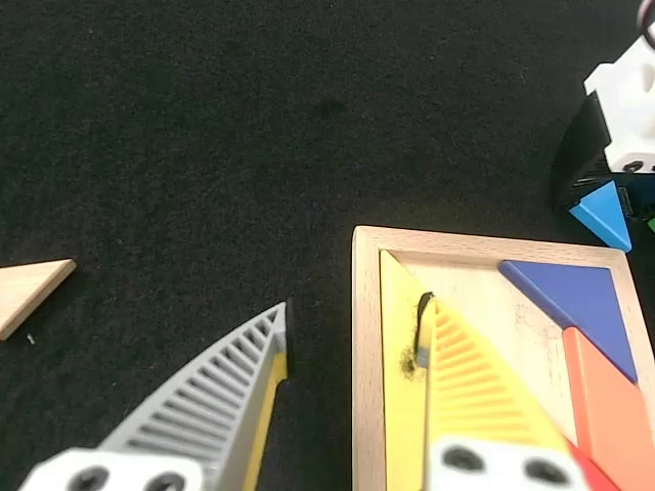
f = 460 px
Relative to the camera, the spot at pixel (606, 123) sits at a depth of 161 mm.
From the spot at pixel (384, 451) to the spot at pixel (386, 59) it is 183 mm.
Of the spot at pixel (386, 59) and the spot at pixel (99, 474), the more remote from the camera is the spot at pixel (386, 59).
